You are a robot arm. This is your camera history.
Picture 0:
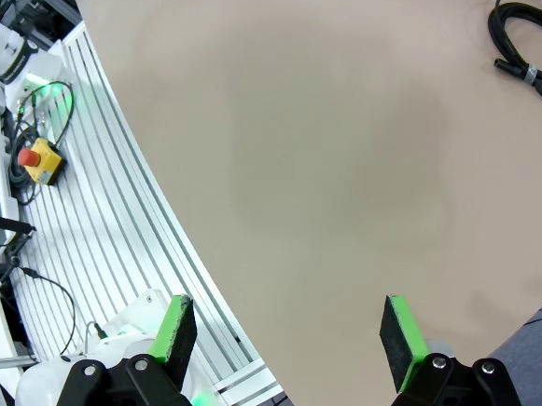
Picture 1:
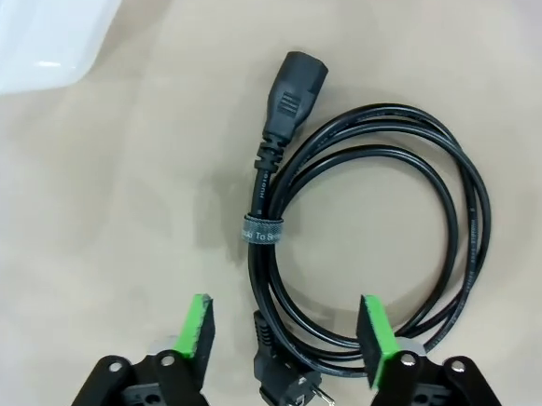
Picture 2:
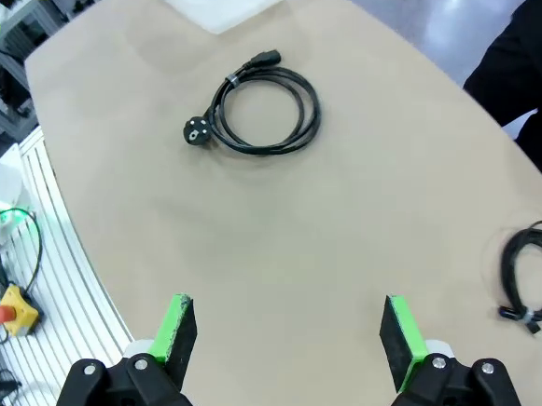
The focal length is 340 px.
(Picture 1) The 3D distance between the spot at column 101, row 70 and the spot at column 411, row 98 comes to 6.8 in.
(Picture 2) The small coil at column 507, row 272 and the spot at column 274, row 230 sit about 12.1 in from each other.
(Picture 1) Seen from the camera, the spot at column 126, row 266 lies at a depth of 7.4 in.
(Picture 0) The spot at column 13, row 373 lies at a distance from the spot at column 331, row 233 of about 31.0 in.
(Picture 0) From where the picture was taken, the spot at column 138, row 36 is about 18.2 in away.
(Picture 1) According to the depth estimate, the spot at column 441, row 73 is 6.6 in from the camera.
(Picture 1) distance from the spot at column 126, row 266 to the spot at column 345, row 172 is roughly 5.5 in
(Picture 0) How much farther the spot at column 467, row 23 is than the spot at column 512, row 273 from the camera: 2.3 in.
